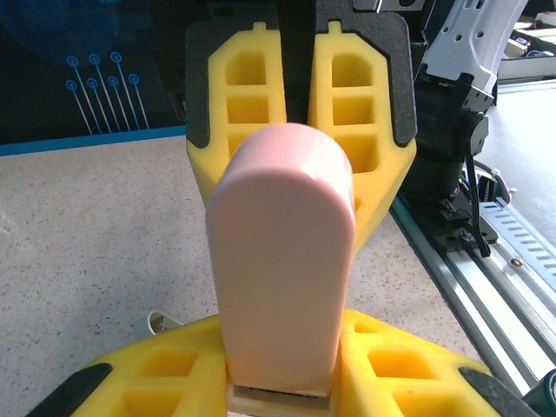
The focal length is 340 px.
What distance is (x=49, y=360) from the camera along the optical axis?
0.286 m

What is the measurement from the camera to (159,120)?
25.90 inches

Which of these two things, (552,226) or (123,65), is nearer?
(552,226)

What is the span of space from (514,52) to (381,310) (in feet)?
2.744

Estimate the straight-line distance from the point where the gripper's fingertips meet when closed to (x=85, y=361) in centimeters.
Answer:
27.0

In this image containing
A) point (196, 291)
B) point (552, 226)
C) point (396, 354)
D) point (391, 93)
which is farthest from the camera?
point (552, 226)

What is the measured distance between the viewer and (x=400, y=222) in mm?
400

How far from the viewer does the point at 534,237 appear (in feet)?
1.203

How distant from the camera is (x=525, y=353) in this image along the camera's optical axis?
26.9 centimetres

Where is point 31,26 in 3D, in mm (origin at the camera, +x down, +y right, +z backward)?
(-291, -395, -537)

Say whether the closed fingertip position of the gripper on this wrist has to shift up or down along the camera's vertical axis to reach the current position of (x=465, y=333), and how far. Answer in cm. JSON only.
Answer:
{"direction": "down", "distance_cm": 7.3}

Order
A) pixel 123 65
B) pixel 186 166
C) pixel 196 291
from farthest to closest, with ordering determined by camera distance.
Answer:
pixel 123 65
pixel 186 166
pixel 196 291

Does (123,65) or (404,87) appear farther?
(123,65)

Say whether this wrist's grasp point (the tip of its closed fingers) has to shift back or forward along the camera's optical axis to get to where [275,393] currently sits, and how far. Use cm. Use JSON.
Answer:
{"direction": "back", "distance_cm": 2.8}

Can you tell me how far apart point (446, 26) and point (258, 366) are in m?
0.367

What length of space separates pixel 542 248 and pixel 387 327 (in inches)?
14.69

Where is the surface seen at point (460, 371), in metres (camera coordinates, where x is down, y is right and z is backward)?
(0.030, 0.033, -0.061)

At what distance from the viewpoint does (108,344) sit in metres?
0.296

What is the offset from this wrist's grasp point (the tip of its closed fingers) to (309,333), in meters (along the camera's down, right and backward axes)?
(-0.014, 0.004, 0.038)

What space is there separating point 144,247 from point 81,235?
0.299ft

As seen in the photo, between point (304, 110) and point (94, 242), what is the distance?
361 mm

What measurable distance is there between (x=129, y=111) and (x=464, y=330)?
2.087ft

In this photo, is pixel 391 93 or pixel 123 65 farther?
pixel 123 65

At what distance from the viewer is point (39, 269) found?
37.1 centimetres

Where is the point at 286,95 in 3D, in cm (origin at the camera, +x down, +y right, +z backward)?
(-4.4, 0.3, -13.2)

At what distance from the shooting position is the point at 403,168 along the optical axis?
8.5cm

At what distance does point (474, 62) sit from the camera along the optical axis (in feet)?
1.014
